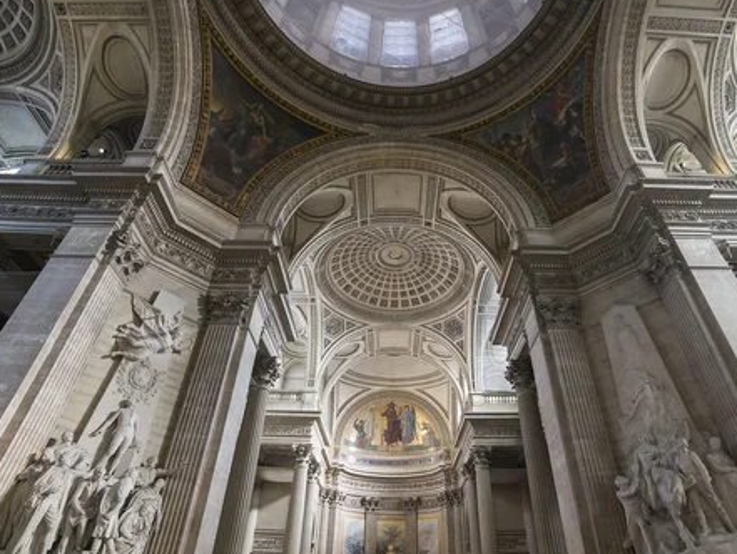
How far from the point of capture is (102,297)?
7.97 m

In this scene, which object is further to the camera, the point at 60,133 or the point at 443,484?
the point at 443,484

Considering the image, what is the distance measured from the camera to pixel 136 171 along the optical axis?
9.10 m

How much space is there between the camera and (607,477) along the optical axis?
22.7ft

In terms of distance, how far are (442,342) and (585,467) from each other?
12.5 meters

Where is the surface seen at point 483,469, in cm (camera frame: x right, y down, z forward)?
(449, 738, 1675)

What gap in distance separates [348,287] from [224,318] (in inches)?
376

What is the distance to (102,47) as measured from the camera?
11062mm

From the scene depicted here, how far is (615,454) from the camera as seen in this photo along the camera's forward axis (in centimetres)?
720

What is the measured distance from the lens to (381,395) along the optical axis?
81.9ft

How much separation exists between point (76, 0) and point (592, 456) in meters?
14.1

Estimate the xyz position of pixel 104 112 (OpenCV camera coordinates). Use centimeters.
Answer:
(-653, -410, 1173)

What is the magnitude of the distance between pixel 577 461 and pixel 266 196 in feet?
30.0

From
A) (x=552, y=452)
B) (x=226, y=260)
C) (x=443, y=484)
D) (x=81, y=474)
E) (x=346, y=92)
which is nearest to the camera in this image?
(x=81, y=474)

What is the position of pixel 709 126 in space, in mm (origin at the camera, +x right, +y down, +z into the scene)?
(8302, -3651, 10136)

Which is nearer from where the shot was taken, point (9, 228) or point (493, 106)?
point (9, 228)

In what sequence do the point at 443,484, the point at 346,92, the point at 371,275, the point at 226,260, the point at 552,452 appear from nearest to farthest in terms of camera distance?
the point at 552,452 < the point at 226,260 < the point at 346,92 < the point at 371,275 < the point at 443,484

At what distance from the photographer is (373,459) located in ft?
77.8

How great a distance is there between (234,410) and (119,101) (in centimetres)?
838

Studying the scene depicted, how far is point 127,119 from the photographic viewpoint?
12101 mm

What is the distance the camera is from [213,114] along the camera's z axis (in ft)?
36.8

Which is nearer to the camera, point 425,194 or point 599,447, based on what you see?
point 599,447

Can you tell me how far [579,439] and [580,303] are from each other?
9.81 ft
